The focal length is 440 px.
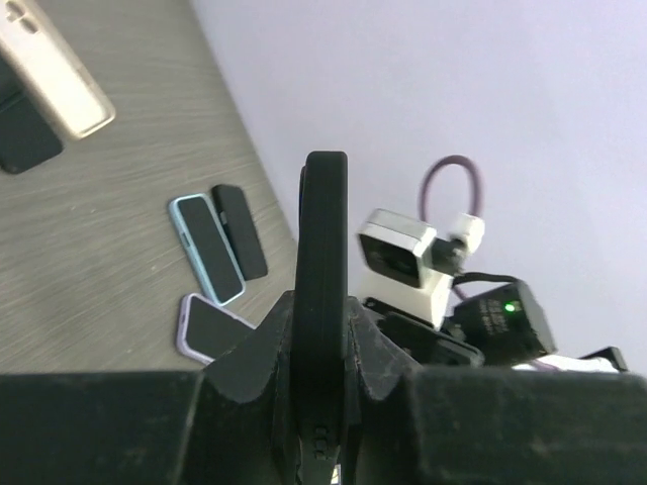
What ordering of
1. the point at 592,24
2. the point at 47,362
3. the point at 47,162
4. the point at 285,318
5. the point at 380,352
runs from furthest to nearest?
the point at 592,24 > the point at 47,162 > the point at 47,362 > the point at 285,318 > the point at 380,352

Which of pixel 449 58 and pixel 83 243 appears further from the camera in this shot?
pixel 449 58

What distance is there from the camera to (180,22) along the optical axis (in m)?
0.74

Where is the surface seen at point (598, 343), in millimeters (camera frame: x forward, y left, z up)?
(778, -497, -181)

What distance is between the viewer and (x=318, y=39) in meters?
0.77

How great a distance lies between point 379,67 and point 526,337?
0.59 meters

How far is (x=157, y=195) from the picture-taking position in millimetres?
549

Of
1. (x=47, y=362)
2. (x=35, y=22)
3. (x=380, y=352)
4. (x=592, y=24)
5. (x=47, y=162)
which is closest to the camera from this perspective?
(x=380, y=352)

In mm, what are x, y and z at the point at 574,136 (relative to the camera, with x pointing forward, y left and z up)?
(701, -407, 171)

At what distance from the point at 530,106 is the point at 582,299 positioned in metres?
0.35

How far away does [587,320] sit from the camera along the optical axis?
77.6cm

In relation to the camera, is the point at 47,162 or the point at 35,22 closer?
the point at 47,162

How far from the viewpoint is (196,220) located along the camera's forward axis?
1.919 feet

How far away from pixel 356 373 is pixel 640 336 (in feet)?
2.92

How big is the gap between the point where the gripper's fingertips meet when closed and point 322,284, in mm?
43

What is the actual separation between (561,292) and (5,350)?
80.2 centimetres

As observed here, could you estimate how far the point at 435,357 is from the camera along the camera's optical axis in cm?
25.4

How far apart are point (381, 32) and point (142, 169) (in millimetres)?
462

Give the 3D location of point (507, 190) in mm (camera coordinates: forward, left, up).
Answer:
(751, -319, 90)

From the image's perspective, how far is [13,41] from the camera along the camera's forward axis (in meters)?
0.43

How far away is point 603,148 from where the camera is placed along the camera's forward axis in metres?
0.69

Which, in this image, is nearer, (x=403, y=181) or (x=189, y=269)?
(x=189, y=269)

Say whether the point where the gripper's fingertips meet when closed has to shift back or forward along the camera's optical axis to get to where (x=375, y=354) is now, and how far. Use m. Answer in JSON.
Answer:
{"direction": "back", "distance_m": 0.063}

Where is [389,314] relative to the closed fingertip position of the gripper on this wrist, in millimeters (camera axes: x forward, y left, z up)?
(129, -45, -27)

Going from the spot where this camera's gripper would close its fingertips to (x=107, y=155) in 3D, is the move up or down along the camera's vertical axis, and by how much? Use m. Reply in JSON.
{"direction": "up", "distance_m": 0.118}

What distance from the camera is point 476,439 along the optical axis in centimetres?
3.1

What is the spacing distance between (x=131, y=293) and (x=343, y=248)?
0.41 metres
